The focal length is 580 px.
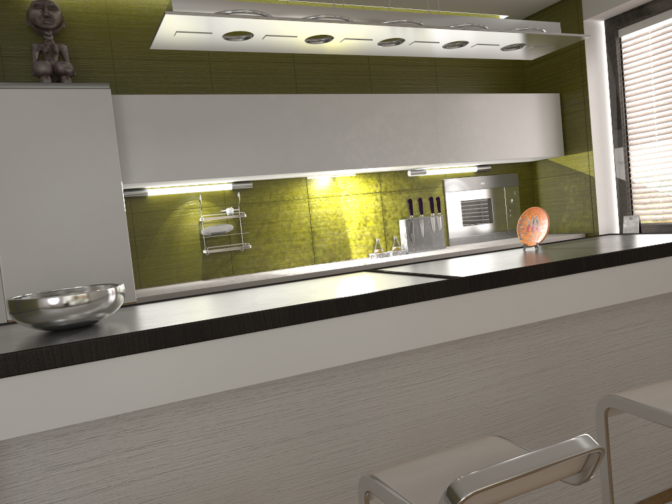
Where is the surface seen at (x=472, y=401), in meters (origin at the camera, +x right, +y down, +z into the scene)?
(0.50, 0.55, 2.15)

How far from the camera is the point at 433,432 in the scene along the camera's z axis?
2.08 meters

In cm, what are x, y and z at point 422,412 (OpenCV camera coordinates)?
(31, 57, 206)

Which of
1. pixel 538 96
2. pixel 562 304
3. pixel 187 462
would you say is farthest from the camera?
pixel 538 96

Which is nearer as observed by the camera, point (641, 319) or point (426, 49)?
point (426, 49)

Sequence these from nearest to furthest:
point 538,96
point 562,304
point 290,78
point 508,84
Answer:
point 562,304
point 290,78
point 538,96
point 508,84

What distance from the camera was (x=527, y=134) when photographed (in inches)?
154

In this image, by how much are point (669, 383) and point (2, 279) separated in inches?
102

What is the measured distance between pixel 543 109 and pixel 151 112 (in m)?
2.58

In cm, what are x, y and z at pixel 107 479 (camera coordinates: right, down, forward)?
(-63, 63, 162)

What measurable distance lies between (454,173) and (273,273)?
5.10 feet

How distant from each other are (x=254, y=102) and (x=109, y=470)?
2052mm

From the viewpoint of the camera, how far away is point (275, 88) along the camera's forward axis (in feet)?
11.5

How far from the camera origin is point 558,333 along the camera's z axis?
2330 mm

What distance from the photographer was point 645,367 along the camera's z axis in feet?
8.37

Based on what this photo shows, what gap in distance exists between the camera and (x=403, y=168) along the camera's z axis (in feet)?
12.3

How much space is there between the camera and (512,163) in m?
4.29

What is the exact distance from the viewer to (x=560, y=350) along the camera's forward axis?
2336 mm

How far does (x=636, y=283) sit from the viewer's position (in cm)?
222

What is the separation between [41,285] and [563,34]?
7.96ft

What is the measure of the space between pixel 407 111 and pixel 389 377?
6.54ft

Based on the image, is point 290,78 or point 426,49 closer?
point 426,49

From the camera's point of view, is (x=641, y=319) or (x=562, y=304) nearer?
(x=562, y=304)
